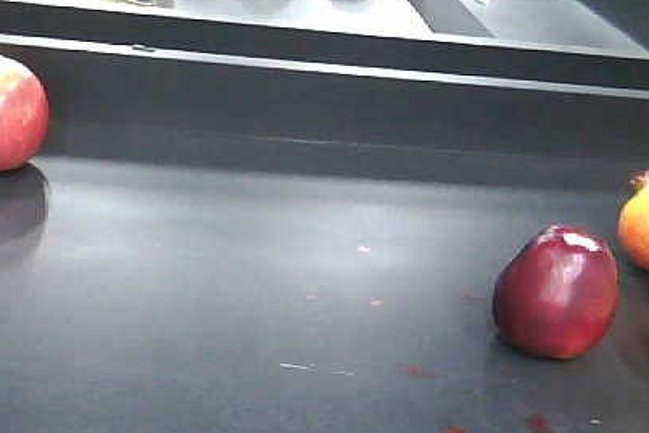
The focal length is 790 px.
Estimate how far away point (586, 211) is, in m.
0.753
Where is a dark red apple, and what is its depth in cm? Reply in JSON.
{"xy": [556, 290], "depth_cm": 51.0}
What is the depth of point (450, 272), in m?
0.638
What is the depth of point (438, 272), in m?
0.635
